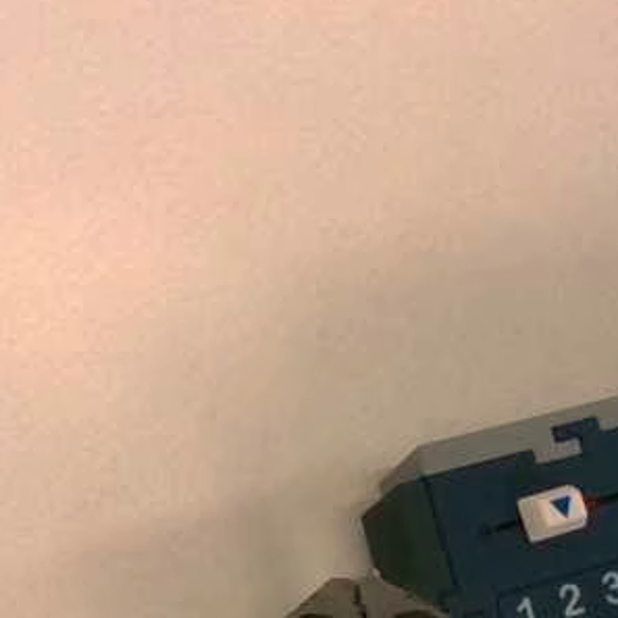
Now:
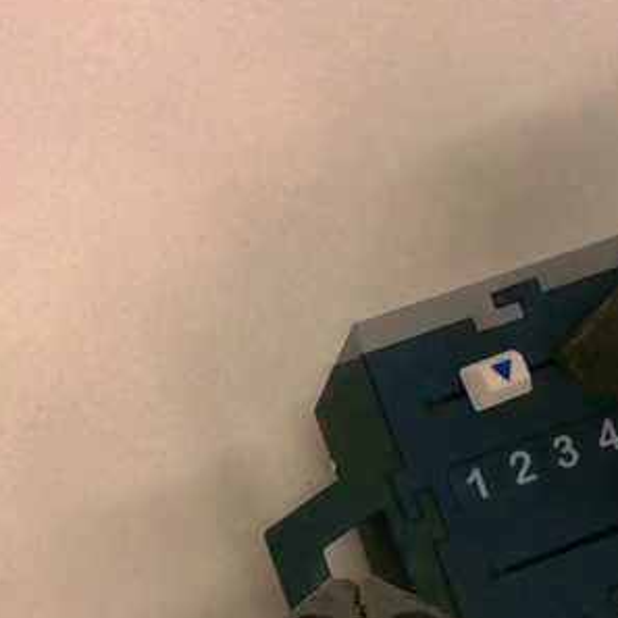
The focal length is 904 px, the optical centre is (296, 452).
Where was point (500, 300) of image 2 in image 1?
[560, 435]
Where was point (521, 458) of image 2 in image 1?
[570, 591]
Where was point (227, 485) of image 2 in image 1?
[269, 581]
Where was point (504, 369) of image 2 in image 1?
[562, 505]
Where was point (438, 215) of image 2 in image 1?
[493, 335]
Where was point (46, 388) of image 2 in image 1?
[101, 469]
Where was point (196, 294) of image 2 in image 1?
[255, 391]
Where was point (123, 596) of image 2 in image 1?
out of view
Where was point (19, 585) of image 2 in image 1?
out of view
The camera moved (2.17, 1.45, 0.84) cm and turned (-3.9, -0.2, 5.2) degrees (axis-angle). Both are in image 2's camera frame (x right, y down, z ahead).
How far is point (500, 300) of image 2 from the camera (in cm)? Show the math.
Same point in image 1: (560, 435)
Lens distortion: small
With the camera's turn undone = (560, 435) rotated by (3.9, 0.2, -5.2) degrees = (559, 349)
Disparity in x = 559 - 500 = 59 px
Pixels from centre = 559 - 296 = 263 px
Depth = (focal length * move right - pixels from centre * move ahead) / disparity = (904 * 2.17 - 263 * 0.84) / 59 = (1961.68 - 220.92) / 59 = 1740.76 / 59 = 29.5 cm
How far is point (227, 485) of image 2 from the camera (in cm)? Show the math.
Same point in image 1: (269, 581)
Lens distortion: small
With the camera's turn undone = (269, 581) rotated by (3.9, 0.2, -5.2) degrees = (281, 521)
Disparity in x = 281 - 227 = 54 px
Pixels from centre = 281 - 296 = -15 px
Depth = (focal length * move right - pixels from centre * move ahead) / disparity = (904 * 2.17 - (-15) * 0.84) / 54 = (1961.68 - (-12.6)) / 54 = 1974.28 / 54 = 36.6 cm
